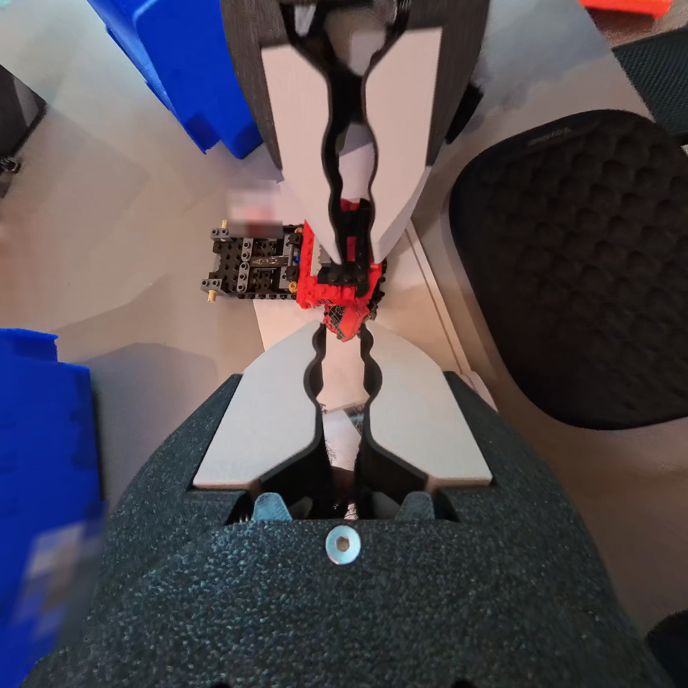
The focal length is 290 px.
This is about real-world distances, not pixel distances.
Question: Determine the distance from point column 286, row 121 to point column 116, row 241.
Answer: around 21.9 cm

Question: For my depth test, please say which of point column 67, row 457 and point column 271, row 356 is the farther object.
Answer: point column 67, row 457

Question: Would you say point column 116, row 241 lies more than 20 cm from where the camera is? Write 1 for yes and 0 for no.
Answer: 1

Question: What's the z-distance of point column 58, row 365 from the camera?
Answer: around 20.2 cm

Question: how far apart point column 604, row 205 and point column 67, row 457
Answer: around 36.4 cm

